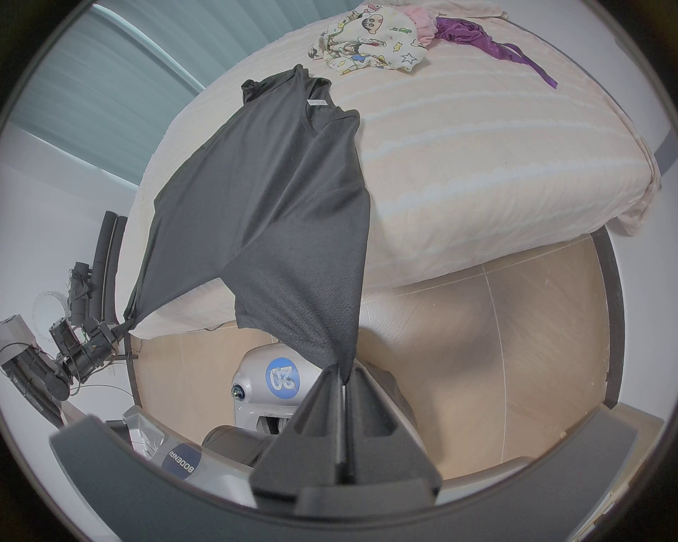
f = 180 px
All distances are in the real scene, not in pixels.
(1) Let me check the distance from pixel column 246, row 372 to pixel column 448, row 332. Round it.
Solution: ~59 cm
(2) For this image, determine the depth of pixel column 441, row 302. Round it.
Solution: ~53 cm
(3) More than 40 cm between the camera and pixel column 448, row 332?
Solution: yes
